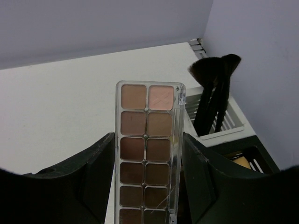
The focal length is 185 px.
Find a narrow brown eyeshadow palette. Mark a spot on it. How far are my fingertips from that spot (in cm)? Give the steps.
Where the fingertips would meet: pixel (148, 137), depth ≈ 14.9 cm
Narrow brown eyeshadow palette: pixel (146, 140), depth ≈ 13.4 cm
Ahead = object depth - fingertip depth = 13.4 - 14.9 = -1.5 cm
Right of the fingertips ≈ -0.1 cm
Down from the fingertips ≈ 0.0 cm
Total distance = √(ahead² + right² + down²) = √((-1.5)² + (-0.1)² + 0.0²) = 1.5 cm
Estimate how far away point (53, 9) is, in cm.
45.8
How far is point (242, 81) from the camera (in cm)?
47.4
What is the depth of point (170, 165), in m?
0.136
